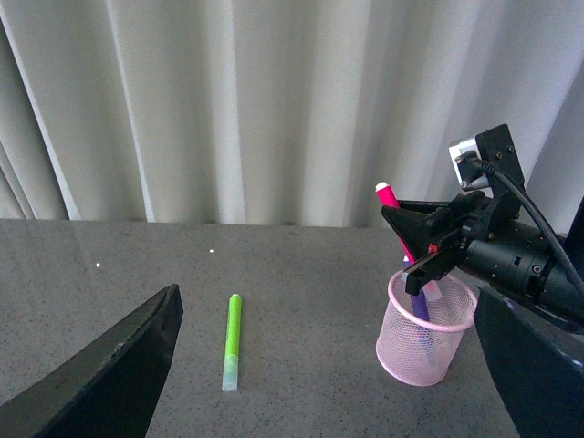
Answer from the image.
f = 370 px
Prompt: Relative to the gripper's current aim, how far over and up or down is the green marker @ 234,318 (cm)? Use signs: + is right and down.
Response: (-8.0, 25.7)

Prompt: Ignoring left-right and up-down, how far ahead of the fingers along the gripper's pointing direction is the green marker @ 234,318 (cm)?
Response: 25.4

